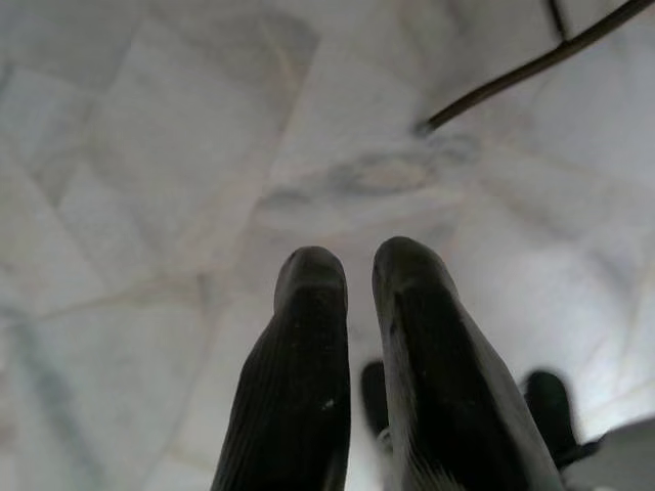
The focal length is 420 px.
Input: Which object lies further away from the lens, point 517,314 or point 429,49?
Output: point 429,49
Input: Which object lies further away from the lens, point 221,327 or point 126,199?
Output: point 126,199
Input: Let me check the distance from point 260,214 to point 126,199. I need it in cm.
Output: 28.2
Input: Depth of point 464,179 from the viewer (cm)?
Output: 69.7
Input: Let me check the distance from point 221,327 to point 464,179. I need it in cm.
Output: 47.6
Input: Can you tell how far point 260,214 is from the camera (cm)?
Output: 73.1
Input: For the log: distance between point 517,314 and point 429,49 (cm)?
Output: 52.2
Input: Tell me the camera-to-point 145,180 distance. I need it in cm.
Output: 80.2
